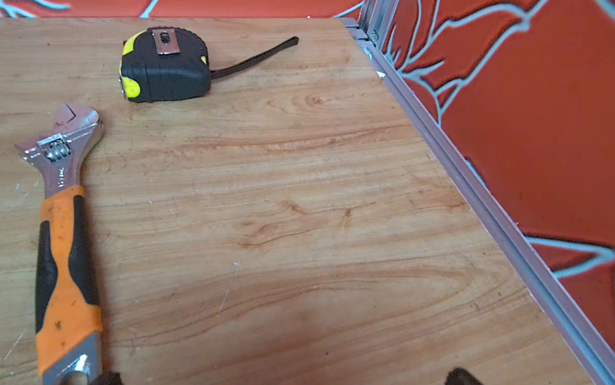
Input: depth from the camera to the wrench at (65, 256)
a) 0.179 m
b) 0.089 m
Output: a
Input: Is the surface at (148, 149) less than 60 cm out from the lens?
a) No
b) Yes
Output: b
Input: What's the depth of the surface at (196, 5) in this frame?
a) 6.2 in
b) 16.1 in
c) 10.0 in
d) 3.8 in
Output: b
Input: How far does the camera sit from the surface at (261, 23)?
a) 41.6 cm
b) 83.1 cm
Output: a
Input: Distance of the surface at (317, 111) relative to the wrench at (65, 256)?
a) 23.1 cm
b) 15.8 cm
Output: a
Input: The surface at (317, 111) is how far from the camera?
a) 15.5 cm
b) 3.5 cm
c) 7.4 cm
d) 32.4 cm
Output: d
